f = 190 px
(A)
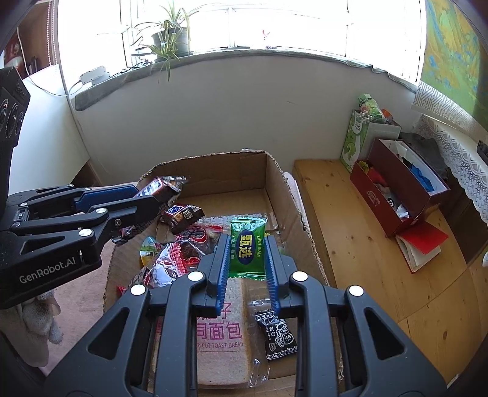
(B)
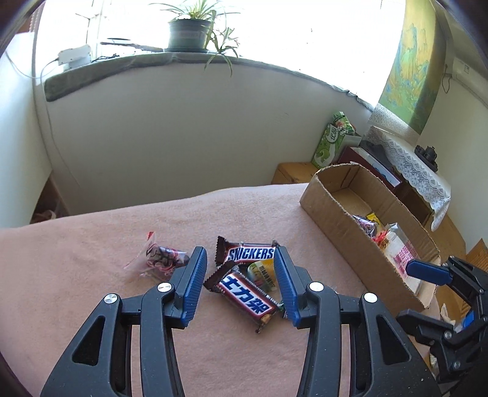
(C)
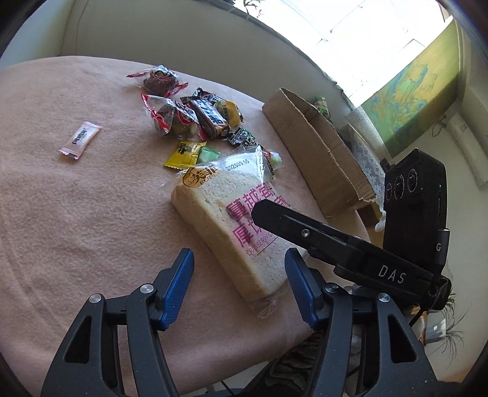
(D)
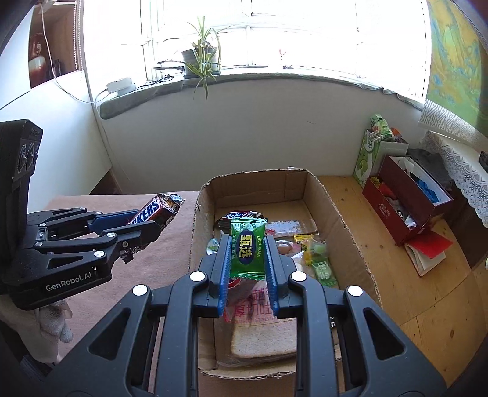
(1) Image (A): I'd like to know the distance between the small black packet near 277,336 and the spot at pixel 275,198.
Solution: 15.2 cm
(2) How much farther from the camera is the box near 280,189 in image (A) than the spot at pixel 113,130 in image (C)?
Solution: 6.6 cm
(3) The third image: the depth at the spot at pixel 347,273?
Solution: 7.4 cm
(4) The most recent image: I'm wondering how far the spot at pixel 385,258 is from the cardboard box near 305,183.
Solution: 43.7 cm
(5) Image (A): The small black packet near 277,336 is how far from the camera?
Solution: 12.1 cm
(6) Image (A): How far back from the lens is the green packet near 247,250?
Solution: 11.2 cm
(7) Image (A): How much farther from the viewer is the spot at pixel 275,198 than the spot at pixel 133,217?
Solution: 11.7 cm
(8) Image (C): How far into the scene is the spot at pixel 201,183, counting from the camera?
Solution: 12.0 cm
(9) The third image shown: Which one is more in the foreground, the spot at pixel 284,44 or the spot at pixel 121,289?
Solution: The spot at pixel 121,289
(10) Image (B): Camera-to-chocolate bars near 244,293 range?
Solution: 16.0 cm
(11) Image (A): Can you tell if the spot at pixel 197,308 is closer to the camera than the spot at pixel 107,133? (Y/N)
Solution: Y
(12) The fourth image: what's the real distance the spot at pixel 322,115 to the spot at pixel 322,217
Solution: 53.3 cm
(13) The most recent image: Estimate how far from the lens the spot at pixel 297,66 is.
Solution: 108.1 cm
